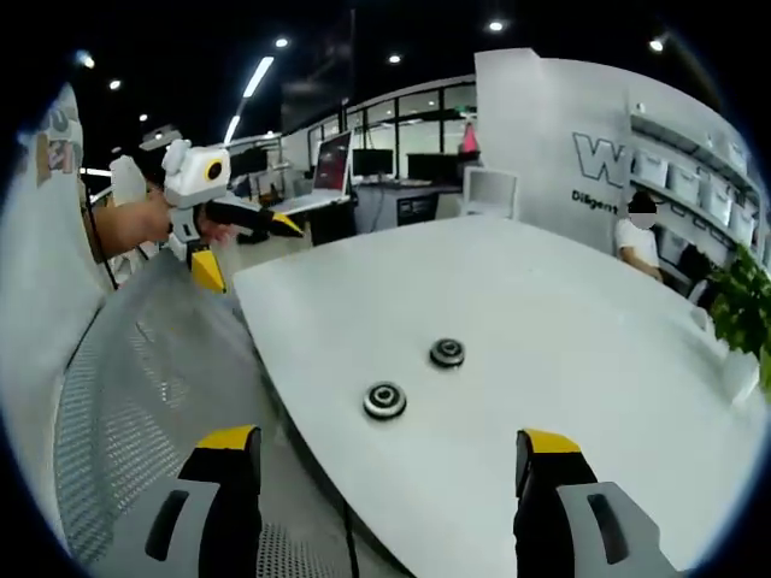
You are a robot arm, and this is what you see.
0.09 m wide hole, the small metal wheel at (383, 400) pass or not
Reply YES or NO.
YES
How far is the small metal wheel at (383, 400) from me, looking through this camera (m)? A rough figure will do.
About 0.24 m
